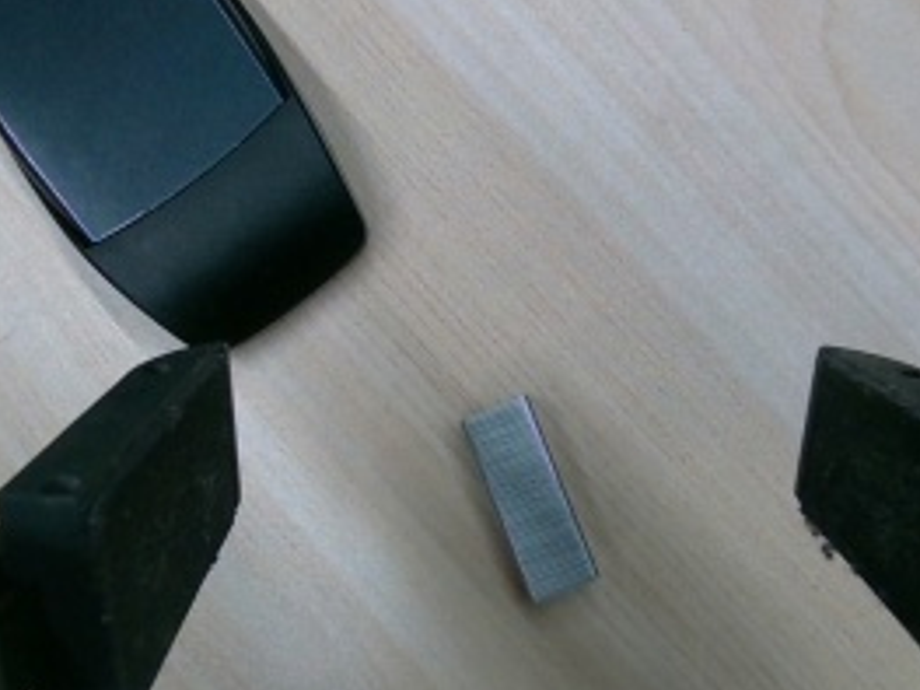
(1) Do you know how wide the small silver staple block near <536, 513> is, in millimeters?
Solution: Something like 12 millimeters.
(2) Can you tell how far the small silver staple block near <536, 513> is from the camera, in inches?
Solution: It's 5.3 inches away.
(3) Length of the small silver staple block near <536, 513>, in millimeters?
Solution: I'd put the small silver staple block near <536, 513> at 34 millimeters.
